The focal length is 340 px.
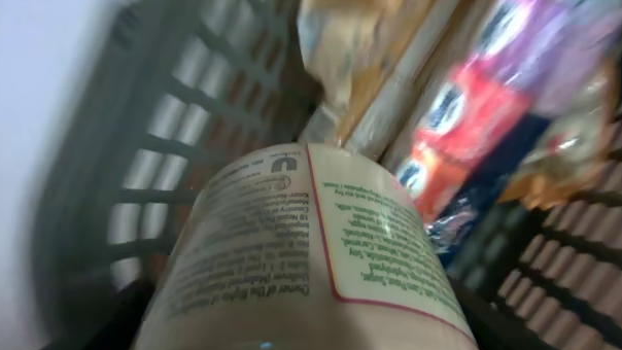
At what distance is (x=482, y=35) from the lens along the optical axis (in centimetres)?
20.4

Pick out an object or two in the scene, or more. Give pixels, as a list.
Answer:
- cream printed label (318, 239)

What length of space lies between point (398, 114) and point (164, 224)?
0.665 ft

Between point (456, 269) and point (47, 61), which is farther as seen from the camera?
point (456, 269)

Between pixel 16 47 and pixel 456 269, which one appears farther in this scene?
pixel 456 269

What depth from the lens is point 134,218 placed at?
0.23 meters

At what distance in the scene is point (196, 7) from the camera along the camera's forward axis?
19.3 cm

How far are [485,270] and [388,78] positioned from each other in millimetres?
212

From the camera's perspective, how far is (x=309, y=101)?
289 mm

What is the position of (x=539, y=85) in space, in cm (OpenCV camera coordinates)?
(14.0, -5.5, 20.5)

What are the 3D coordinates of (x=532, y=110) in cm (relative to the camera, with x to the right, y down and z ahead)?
(14.0, -4.0, 20.9)

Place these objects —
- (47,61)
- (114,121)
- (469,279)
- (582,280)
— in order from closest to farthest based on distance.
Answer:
(114,121) < (582,280) < (47,61) < (469,279)

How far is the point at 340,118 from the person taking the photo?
0.27 metres

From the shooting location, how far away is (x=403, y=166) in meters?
0.24

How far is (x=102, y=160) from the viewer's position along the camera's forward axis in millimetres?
195

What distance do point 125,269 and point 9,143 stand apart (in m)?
0.15

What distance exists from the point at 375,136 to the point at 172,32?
0.17m

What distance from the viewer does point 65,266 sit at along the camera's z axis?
202mm
